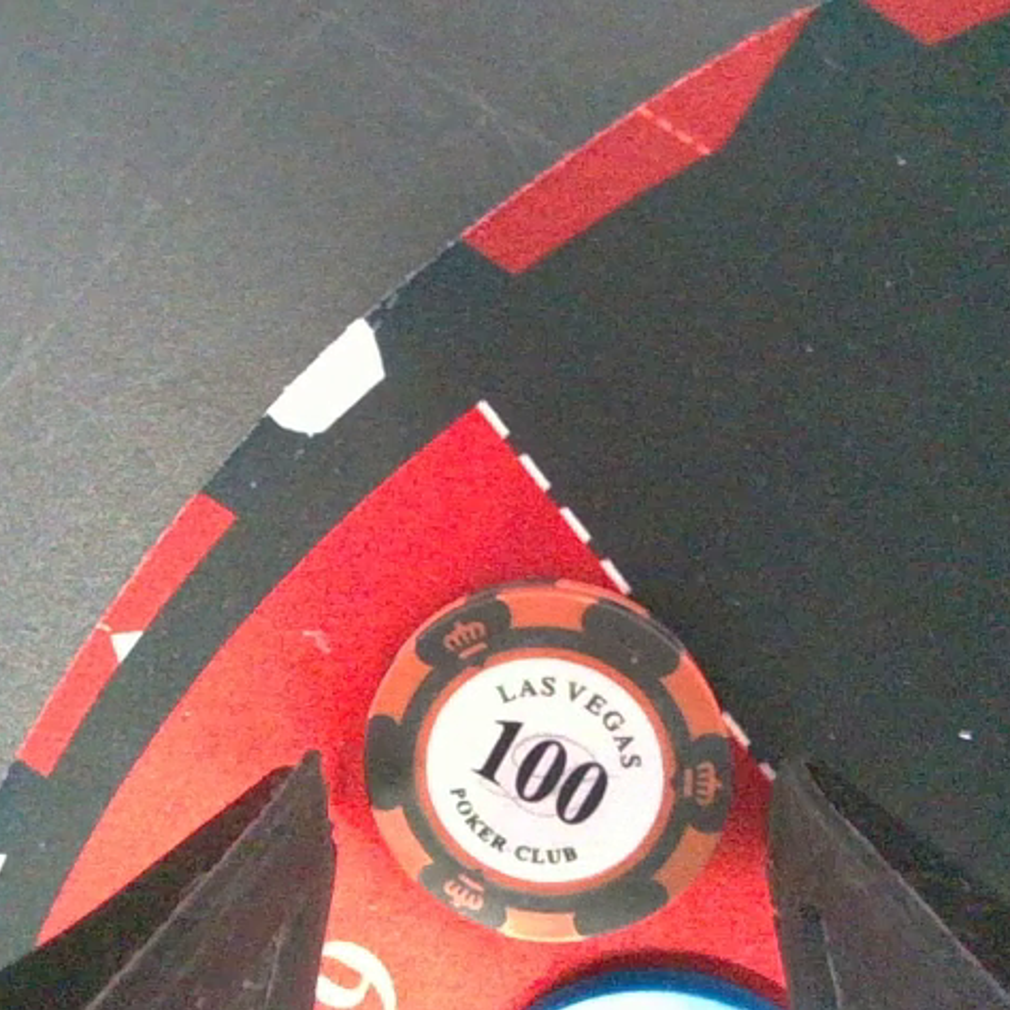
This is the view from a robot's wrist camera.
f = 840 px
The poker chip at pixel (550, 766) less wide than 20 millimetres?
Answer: No.
